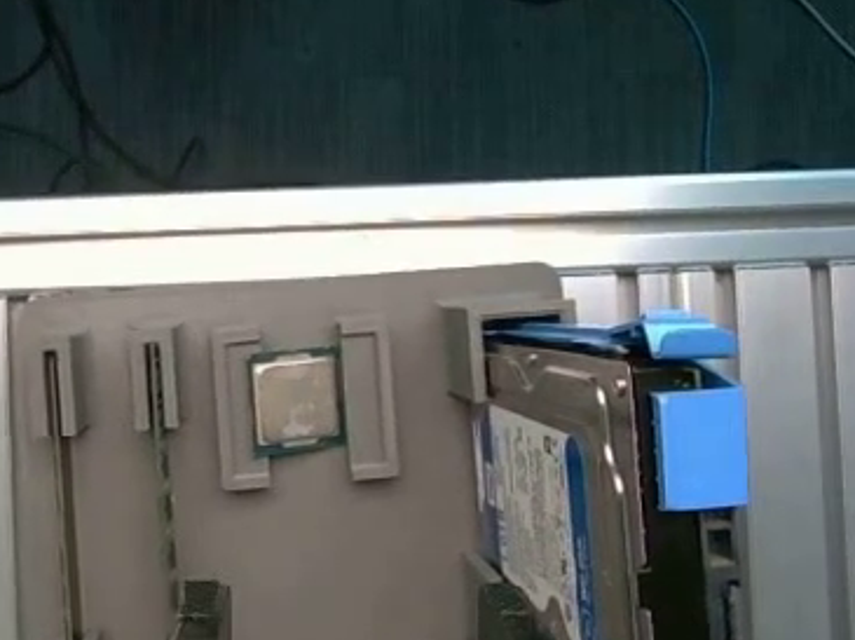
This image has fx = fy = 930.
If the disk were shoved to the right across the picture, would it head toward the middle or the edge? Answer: The edge
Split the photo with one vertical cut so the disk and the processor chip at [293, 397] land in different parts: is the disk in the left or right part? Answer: Right
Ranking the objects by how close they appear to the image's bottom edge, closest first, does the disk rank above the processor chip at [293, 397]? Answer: Yes
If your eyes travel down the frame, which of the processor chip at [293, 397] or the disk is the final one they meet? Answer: The disk
